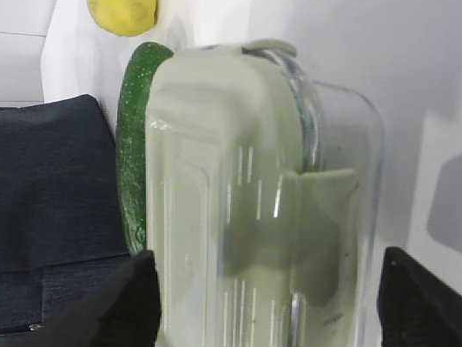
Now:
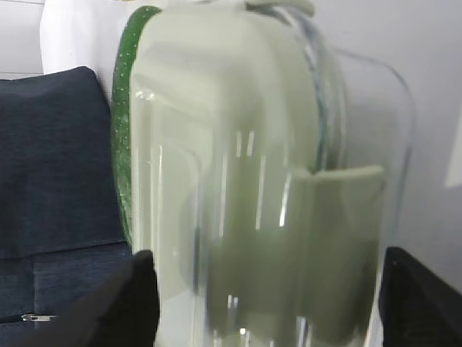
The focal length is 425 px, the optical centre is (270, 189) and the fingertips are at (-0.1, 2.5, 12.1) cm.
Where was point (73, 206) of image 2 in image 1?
[79, 222]
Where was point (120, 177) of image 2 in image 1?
[124, 193]
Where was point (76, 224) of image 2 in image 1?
[82, 239]
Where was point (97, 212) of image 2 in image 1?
[102, 227]
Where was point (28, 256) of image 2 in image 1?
[37, 269]
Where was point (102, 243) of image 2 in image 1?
[107, 256]
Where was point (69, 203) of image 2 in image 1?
[75, 220]
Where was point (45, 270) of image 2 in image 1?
[53, 282]
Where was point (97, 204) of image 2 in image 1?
[102, 220]
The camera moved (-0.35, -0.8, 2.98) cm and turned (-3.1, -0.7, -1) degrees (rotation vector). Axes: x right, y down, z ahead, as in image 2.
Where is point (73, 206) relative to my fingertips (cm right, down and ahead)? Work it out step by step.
Match in image 1: (79, 222)
Lens distortion: small
With the camera's turn undone = (79, 222) rotated by (3.1, 0.7, 1) degrees = (85, 196)
Parallax in x = 85 - 73 = 12 px
Pixels from centre = 85 - 270 = -185 px
Depth = (focal length × move right - pixels from centre × move ahead) / parallax = (425 × (-0.35) - (-185) × 2.98) / 12 = (-148.75 - (-551.3)) / 12 = 402.55 / 12 = 33.5 cm
Right of the camera = (x - centre x) × depth / focal length = (73 - 270) × 33.5 / 425 = -15.5 cm
Down from the camera = (y - centre y) × depth / focal length = (206 - 189) × 33.5 / 425 = 1.3 cm
From the fingertips = (right, down, depth) - fingertips = (-15.5, 1.3, 33.5) - (-0.1, 2.5, 12.1) = (-15.4, -1.2, 21.4) cm
Between the fingers? no
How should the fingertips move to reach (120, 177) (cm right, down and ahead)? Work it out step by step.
Match in image 1: (124, 193)
Lens distortion: small
With the camera's turn undone = (124, 193) rotated by (3.1, 0.7, 1) degrees = (130, 168)
Parallax in x = 130 - 120 = 10 px
Pixels from centre = 130 - 270 = -140 px
Depth = (focal length × move right - pixels from centre × move ahead) / parallax = (425 × (-0.35) - (-140) × 2.98) / 10 = (-148.75 - (-417.2)) / 10 = 268.45 / 10 = 26.8 cm
Right of the camera = (x - centre x) × depth / focal length = (120 - 270) × 26.8 / 425 = -9.5 cm
Down from the camera = (y - centre y) × depth / focal length = (177 - 189) × 26.8 / 425 = -0.8 cm
From the fingertips = (right, down, depth) - fingertips = (-9.5, -0.8, 26.8) - (-0.1, 2.5, 12.1) = (-9.4, -3.3, 14.7) cm
Between the fingers? no
